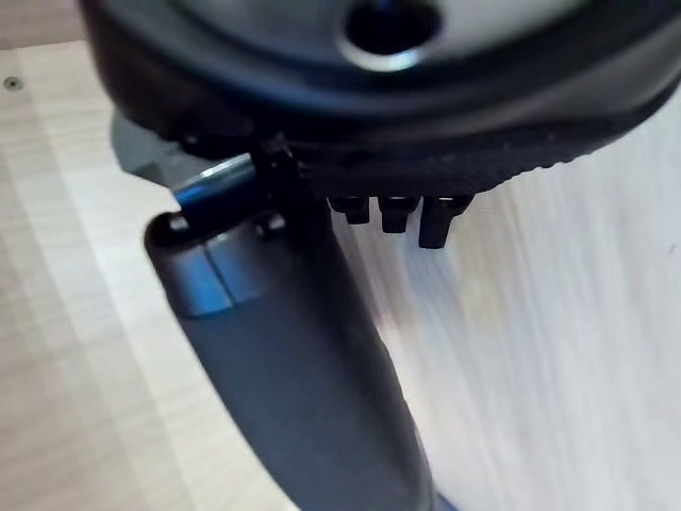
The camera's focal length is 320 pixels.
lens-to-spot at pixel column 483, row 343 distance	20.0 centimetres
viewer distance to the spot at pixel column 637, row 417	13.4 centimetres
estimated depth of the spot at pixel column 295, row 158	5.6 centimetres
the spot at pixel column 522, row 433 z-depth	20.0 centimetres
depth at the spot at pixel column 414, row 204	13.2 centimetres
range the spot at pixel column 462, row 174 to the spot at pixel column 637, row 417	14.8 centimetres
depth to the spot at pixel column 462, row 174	6.3 centimetres
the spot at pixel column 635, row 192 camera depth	11.0 centimetres
